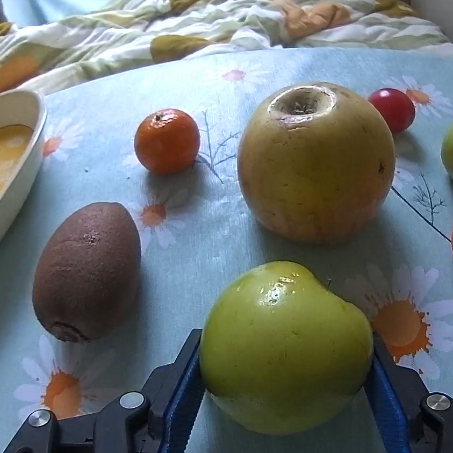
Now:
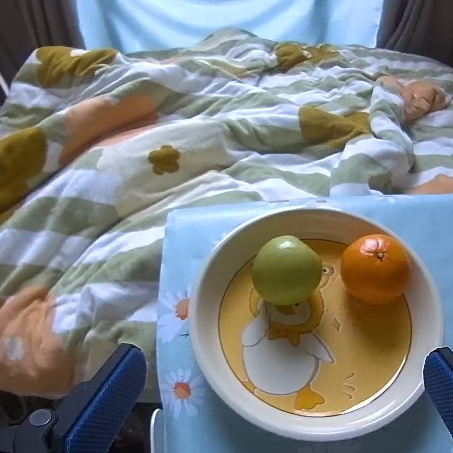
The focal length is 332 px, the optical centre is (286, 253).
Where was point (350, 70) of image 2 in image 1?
[242, 1]
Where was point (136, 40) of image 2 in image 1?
[58, 11]
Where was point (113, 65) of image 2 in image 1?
[6, 35]
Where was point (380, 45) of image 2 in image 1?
out of view
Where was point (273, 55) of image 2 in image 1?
[167, 0]
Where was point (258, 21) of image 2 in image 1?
out of view
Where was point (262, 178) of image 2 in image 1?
hidden
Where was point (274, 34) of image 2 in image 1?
out of view
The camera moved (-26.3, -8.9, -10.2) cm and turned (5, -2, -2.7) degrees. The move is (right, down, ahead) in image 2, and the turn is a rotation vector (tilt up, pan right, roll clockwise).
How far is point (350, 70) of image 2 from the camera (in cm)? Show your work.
Same point in image 1: (242, 1)
Lens distortion: too large to triangulate
Depth: about 90.1 cm
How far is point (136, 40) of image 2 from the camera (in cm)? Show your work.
Same point in image 1: (58, 11)
Lens distortion: too large to triangulate
Depth: about 110.8 cm
